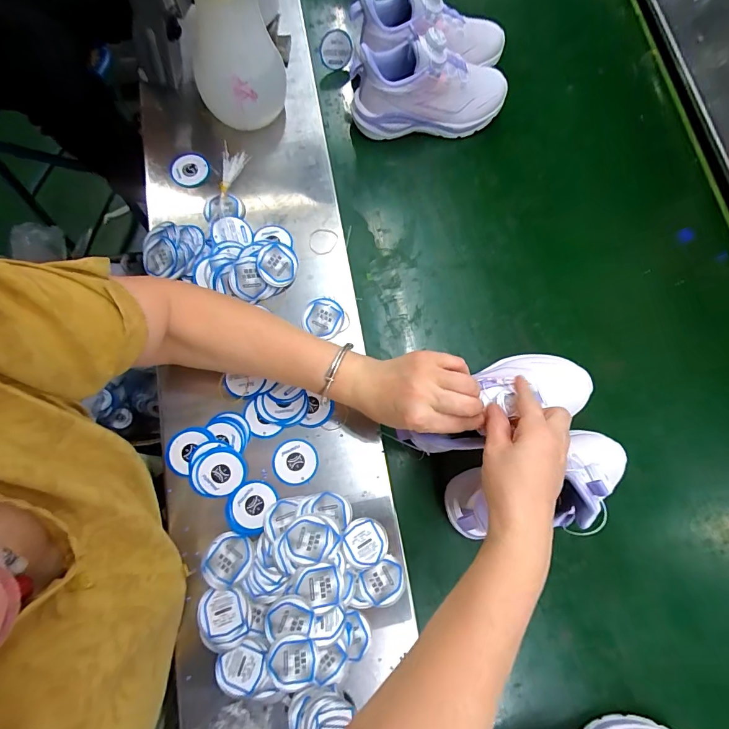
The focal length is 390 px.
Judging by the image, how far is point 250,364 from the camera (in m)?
0.366

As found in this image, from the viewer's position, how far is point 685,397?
1.637 feet

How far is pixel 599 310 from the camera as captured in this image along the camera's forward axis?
52.8 centimetres

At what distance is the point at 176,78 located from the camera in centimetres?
49.5

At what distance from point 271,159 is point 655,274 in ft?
1.807

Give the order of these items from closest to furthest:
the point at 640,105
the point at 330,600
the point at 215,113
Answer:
the point at 330,600
the point at 215,113
the point at 640,105

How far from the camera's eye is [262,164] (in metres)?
0.516

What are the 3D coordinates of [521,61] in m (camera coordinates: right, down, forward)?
(0.230, -0.442, 0.566)

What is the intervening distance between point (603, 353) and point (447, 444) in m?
0.275

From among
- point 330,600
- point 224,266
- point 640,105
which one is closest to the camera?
point 330,600

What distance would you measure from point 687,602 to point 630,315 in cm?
35.0

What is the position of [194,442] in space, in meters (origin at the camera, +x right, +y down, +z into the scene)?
(-0.180, 0.082, 0.409)

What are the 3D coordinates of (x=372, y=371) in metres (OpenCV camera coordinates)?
(0.008, 0.007, 0.362)

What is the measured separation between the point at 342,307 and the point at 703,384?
1.569 ft

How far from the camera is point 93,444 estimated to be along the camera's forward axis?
0.294 m

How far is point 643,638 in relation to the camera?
1.405 ft

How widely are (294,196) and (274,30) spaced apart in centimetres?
22.4

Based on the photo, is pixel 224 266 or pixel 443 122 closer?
pixel 224 266

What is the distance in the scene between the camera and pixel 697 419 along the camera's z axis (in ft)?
1.621

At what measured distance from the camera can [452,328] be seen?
0.504 metres

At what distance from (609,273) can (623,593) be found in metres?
0.401

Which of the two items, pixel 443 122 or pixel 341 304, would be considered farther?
pixel 443 122

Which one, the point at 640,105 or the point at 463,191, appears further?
the point at 640,105
